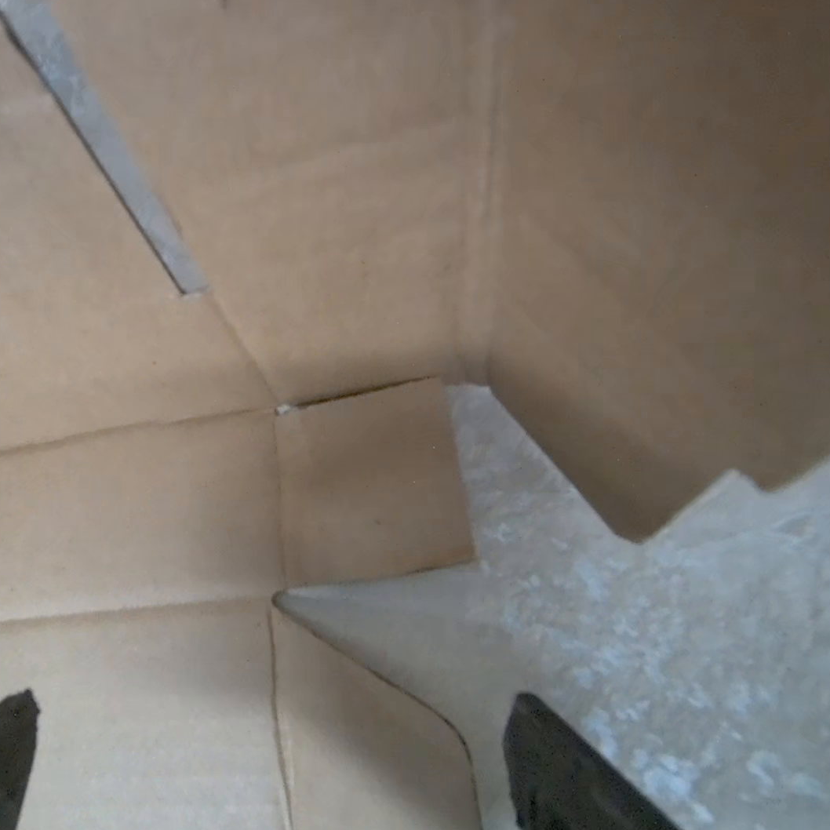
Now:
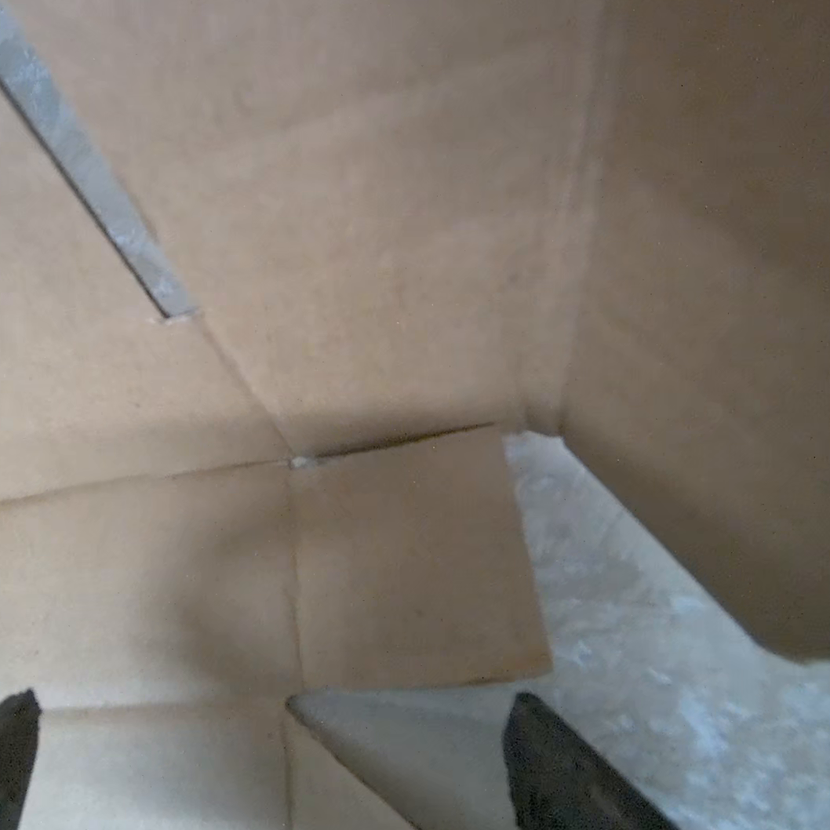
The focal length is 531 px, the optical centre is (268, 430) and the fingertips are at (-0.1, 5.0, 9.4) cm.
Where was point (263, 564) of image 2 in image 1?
[253, 491]
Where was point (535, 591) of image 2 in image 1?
[466, 494]
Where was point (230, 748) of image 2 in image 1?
[226, 636]
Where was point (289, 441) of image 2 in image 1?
[275, 391]
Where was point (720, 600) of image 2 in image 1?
[592, 504]
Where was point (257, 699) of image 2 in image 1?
[249, 596]
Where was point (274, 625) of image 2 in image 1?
[263, 538]
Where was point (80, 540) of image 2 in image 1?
[98, 477]
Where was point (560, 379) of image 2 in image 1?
[485, 340]
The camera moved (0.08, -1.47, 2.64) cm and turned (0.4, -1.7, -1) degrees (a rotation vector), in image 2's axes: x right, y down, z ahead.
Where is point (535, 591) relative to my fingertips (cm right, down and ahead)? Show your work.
In image 1: (466, 494)
Lens distortion: small
With the camera's turn undone = (466, 494) rotated by (-0.4, 1.7, 1) degrees = (483, 502)
Parallax in y = 502 - 591 = -89 px
Pixels from centre = 502 - 430 = 72 px
Depth = (focal length * move down - pixels from centre * move ahead) / parallax = (531 * (-1.47) - 72 * 2.64) / (-89) = (-780.57 - 190.08) / (-89) = -970.65 / (-89) = 10.9 cm
Right of the camera ~ 5.5 cm
Down from the camera ~ 3.1 cm
From the fingertips = (right, down, depth) - fingertips = (5.5, 3.1, 10.9) - (-0.1, 5.0, 9.4) = (5.6, -1.9, 1.5) cm
If I closed now, would that point be between the fingertips? no
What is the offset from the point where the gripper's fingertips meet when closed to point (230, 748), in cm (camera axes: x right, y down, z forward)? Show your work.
In image 1: (226, 636)
Lens distortion: small
With the camera's turn undone = (226, 636) rotated by (-0.4, 1.7, 1) degrees = (238, 639)
Parallax in y = 639 - 748 = -109 px
Pixels from centre = 639 - 430 = 209 px
Depth = (focal length * move down - pixels from centre * move ahead) / parallax = (531 * (-1.47) - 209 * 2.64) / (-109) = (-780.57 - 551.76) / (-109) = -1332.33 / (-109) = 12.2 cm
Right of the camera ~ -0.9 cm
Down from the camera ~ 6.9 cm
From the fingertips = (right, down, depth) - fingertips = (-0.9, 6.9, 12.2) - (-0.1, 5.0, 9.4) = (-0.8, 1.9, 2.8) cm
If I closed now, would that point be between the fingertips? no
